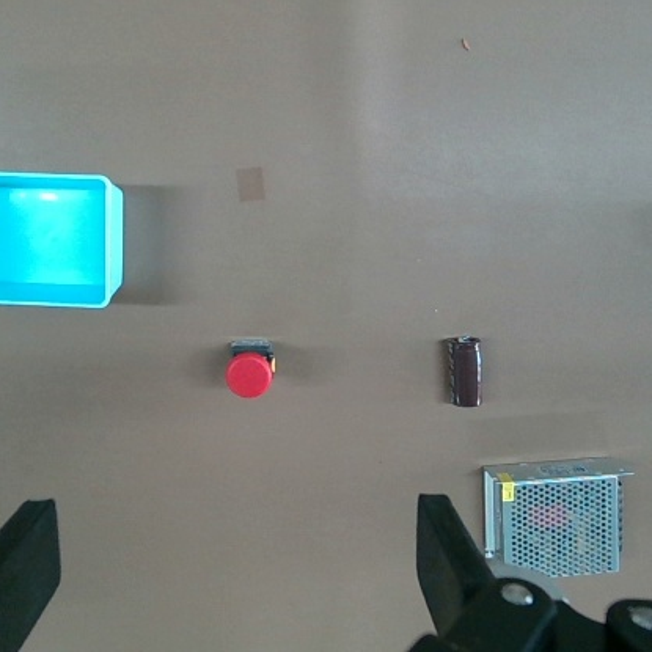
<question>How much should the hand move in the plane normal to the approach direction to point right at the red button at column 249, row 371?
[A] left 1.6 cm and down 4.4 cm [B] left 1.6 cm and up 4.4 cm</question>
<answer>[A] left 1.6 cm and down 4.4 cm</answer>
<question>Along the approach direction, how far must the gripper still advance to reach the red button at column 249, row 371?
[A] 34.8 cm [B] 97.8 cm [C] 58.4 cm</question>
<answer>[A] 34.8 cm</answer>
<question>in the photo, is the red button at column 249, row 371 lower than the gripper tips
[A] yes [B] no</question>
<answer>[B] no</answer>
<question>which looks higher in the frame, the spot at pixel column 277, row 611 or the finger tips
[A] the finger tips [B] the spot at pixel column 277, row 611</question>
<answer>[A] the finger tips</answer>
